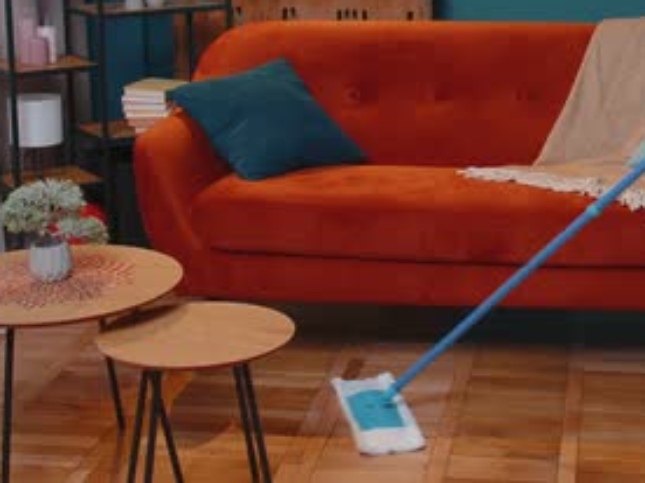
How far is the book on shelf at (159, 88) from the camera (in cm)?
386.1
